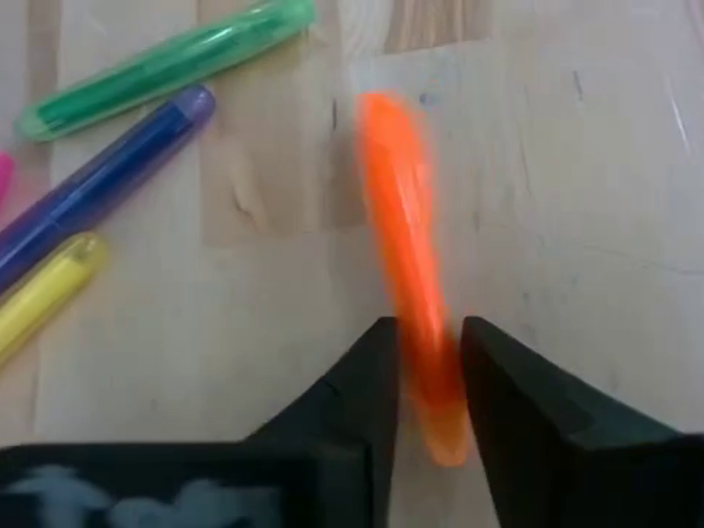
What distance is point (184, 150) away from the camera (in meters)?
0.133

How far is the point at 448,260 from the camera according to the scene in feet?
0.371

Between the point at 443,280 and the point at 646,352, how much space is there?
0.048 m

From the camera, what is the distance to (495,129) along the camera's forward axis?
0.119m

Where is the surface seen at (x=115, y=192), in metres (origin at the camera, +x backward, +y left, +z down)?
(-0.130, 0.062, -0.019)

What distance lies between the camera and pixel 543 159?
115 mm

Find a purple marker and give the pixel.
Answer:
(79,198)

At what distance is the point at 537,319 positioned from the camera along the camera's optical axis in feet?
0.349

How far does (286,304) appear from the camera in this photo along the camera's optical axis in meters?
0.118

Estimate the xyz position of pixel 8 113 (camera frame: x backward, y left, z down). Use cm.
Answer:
(-14.7, 10.0, -4.4)

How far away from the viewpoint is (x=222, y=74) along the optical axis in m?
0.137

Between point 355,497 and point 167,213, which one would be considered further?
point 167,213

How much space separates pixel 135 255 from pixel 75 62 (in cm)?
6.6

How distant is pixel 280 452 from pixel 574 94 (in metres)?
0.118

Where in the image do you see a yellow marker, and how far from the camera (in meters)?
(8, 330), 0.123 meters

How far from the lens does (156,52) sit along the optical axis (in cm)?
13.6

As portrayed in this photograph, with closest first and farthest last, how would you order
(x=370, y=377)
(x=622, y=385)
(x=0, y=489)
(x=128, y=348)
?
(x=0, y=489), (x=370, y=377), (x=622, y=385), (x=128, y=348)

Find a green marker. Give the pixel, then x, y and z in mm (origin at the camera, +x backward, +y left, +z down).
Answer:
(167, 66), at (-136, 50, -54)

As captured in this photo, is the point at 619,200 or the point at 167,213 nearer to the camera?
the point at 619,200

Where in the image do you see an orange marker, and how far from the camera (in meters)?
(409,272), 0.106 meters

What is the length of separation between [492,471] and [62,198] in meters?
0.123
